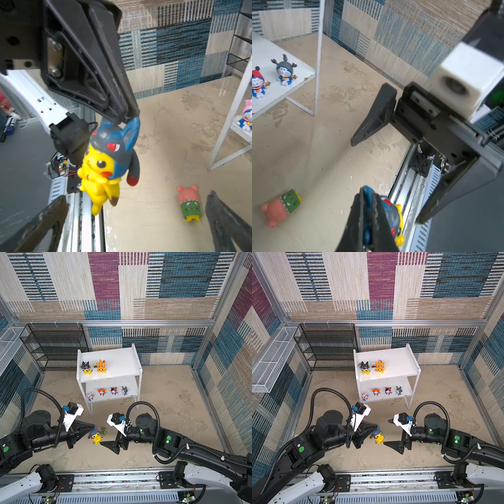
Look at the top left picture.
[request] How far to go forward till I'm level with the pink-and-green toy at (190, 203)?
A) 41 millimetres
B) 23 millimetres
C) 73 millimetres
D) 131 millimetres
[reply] D)
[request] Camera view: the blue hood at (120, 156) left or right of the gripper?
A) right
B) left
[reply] B)
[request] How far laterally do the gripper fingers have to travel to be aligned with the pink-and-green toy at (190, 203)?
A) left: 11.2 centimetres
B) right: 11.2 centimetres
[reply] B)
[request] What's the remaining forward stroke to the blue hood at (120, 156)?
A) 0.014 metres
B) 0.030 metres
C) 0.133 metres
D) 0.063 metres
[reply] A)
